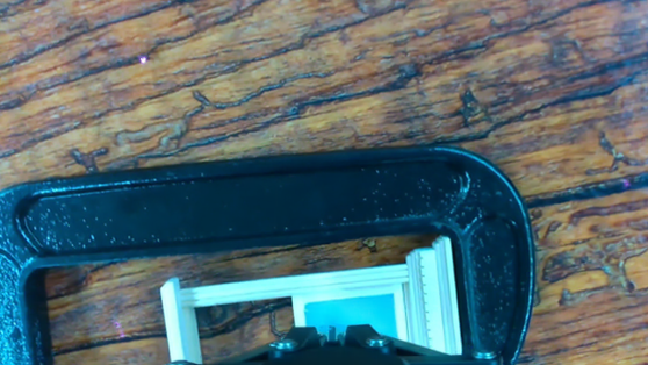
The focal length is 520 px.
Q1. For this image, is the point at (600,88) less than 20 centimeters away from the camera?
A1. no

Q2. Give me the range from the camera to the point at (369,164). Give it in cm.
A2. 26 centimeters

Q3. How far is the point at (367,45) from where the picture was taken? Give it in cm.
A3. 27 centimeters

Q4. How far from the camera would you say the point at (390,21) is? Give it in cm.
A4. 27 centimeters

Q5. I'd like the distance from the camera to the point at (467,212). Give it in cm.
A5. 26 centimeters

